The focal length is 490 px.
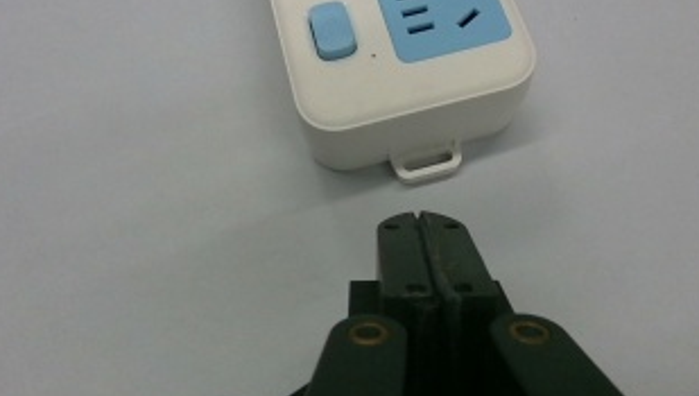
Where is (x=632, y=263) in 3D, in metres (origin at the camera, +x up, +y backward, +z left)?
(-0.020, -0.144, -0.086)

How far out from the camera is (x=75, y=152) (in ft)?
0.573

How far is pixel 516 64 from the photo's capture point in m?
0.137

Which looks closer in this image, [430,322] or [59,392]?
[430,322]

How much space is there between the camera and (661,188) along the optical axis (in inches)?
5.97

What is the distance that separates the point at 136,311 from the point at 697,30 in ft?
0.702

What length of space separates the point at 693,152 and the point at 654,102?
0.021 m

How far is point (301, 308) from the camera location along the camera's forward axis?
0.148 m

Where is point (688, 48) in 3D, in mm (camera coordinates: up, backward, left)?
(53, -169, -121)

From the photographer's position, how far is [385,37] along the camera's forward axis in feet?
0.474

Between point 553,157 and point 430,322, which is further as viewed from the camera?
point 553,157

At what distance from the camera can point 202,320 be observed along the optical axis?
0.490 feet

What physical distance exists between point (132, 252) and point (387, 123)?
0.091 m

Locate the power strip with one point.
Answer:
(408,50)

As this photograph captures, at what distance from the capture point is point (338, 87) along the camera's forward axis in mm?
140

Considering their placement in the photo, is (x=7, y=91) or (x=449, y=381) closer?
(x=449, y=381)

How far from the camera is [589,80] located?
0.168 meters
